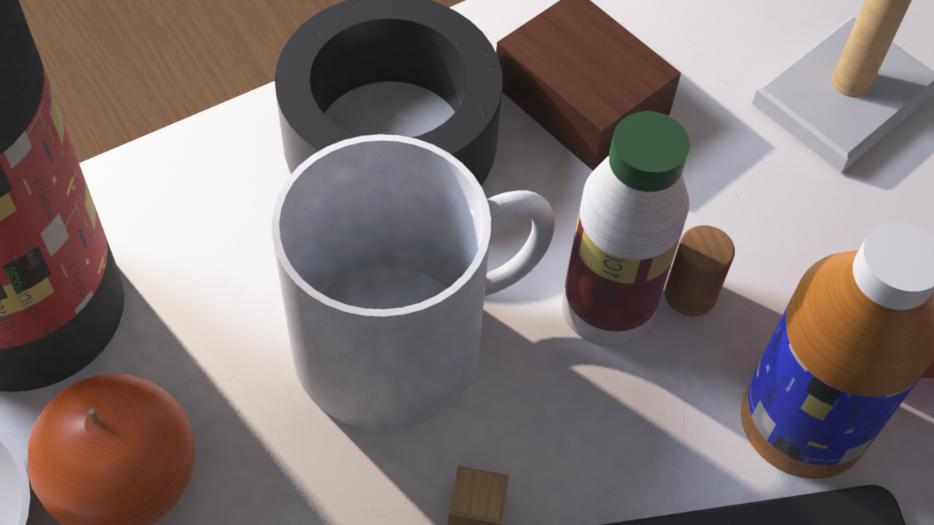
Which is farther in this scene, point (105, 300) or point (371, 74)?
point (371, 74)

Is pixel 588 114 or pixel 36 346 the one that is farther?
pixel 588 114

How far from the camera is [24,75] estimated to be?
443mm

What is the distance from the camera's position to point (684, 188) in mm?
517

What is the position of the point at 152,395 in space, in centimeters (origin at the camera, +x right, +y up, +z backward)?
(-12.7, -5.4, -51.2)

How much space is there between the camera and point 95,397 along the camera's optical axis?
50.2 centimetres

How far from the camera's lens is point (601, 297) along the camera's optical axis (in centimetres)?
55.7

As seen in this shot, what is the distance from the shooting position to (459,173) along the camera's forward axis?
518 millimetres

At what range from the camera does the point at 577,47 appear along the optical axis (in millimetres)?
646

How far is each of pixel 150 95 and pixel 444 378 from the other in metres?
1.43

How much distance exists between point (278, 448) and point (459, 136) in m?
0.17

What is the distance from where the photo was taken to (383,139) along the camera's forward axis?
0.52 meters

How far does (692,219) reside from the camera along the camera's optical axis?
0.63 m

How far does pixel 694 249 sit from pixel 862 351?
0.11 m

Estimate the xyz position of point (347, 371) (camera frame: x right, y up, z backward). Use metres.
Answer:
(-0.049, -0.045, -0.521)

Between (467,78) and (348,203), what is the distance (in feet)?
0.34
